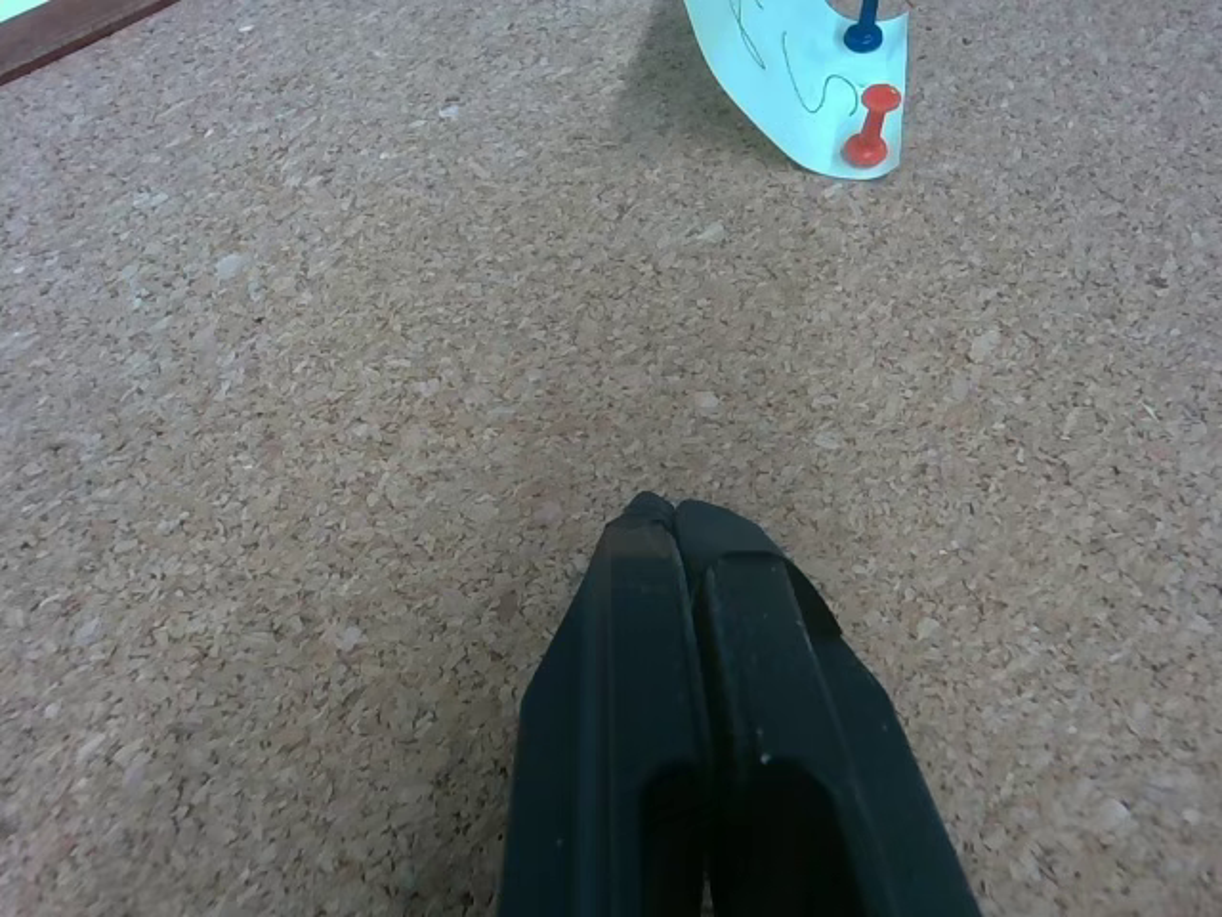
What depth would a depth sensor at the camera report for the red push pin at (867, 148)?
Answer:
Roughly 0.140 m
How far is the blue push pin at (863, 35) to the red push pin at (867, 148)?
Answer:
Roughly 0.036 m
